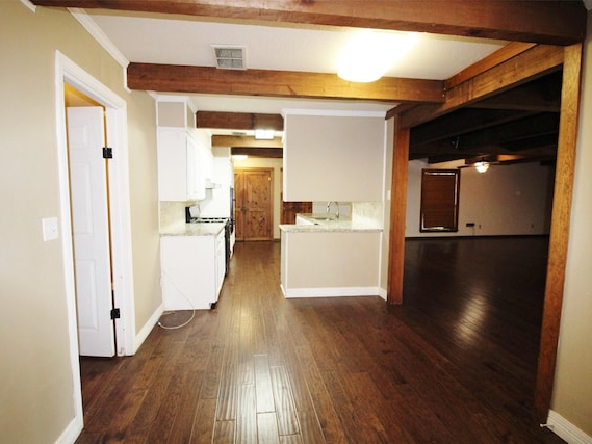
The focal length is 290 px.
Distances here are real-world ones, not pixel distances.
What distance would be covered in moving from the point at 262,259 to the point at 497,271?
4.44 meters

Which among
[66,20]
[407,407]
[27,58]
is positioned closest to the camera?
[27,58]

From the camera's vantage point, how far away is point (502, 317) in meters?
3.34

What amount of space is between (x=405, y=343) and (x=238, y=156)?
5.43m

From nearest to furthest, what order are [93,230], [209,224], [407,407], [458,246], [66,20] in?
[66,20]
[407,407]
[93,230]
[209,224]
[458,246]

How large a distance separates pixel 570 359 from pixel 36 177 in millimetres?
2991

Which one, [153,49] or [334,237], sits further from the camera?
[334,237]

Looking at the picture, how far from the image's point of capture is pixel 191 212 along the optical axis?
4.97 m

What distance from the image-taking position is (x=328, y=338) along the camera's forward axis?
2.77 meters

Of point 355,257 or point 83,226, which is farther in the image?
point 355,257

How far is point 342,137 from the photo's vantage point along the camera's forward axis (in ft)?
12.5

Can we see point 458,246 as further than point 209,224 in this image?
Yes

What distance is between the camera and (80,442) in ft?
5.10

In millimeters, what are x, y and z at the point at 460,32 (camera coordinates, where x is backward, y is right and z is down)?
(-1595, 894, -1034)

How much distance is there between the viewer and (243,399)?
1.91 metres

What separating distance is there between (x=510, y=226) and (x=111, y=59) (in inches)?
431

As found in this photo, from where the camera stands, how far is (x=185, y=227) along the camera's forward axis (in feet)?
13.1

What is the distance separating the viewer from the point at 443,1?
59.8 inches

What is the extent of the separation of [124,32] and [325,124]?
2.43m

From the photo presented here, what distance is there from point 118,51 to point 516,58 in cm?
291

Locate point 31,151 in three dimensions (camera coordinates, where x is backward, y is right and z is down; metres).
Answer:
(-1.28, -1.24, -0.33)

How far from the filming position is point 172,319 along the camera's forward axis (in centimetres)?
310

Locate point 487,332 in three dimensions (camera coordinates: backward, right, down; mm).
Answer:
(-2981, 1939, 1121)
